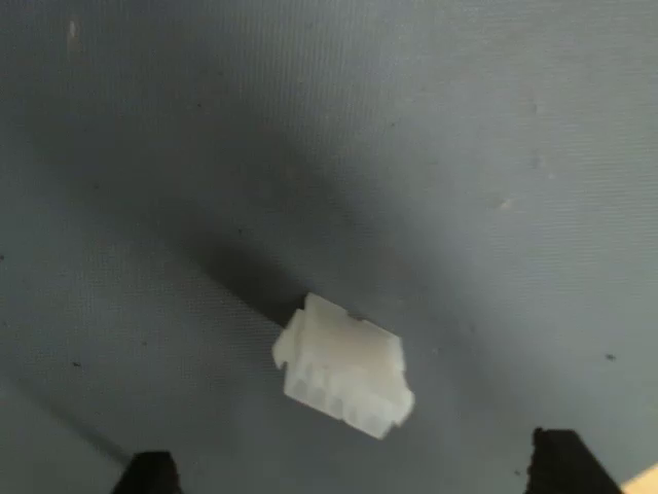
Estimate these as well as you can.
Give your best guess for how wide the white terminal is.
A: 47 mm B: 31 mm
=> B
camera to the white terminal distance pls
A: 234 mm B: 839 mm C: 444 mm D: 124 mm
=> D
